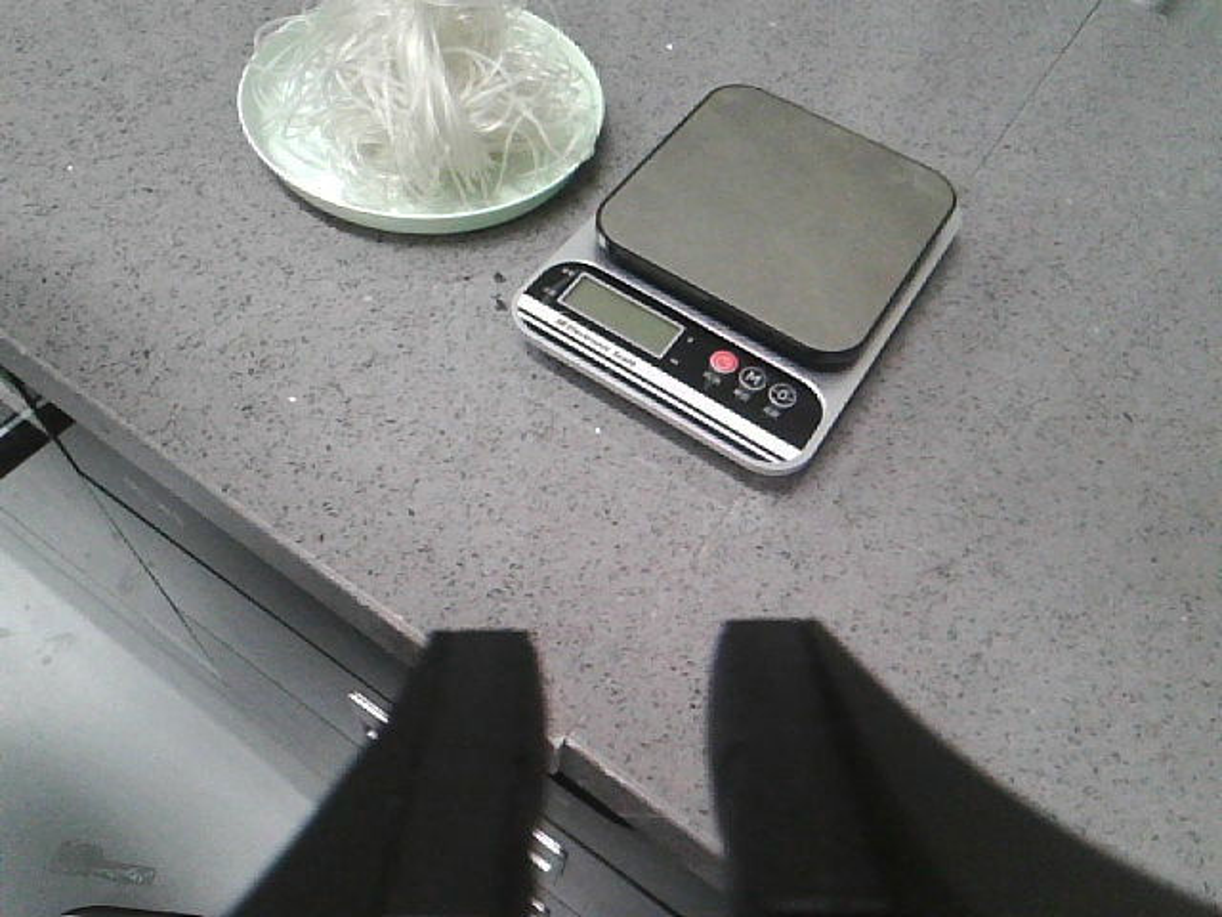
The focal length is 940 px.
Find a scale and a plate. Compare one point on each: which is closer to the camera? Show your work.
Scale: at (739, 281), depth ≈ 41.2 cm
Plate: at (298, 161), depth ≈ 46.2 cm
Depths: 41.2 < 46.2
Answer: scale
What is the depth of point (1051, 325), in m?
0.466
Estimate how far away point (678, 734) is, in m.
0.335
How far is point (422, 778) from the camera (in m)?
0.094
